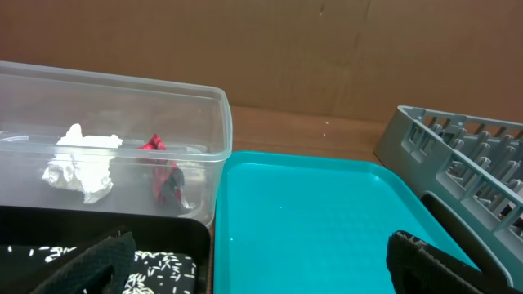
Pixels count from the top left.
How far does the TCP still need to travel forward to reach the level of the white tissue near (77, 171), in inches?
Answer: 5.2
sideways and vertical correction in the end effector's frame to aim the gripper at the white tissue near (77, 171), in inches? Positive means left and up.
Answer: [6.6, -2.0]
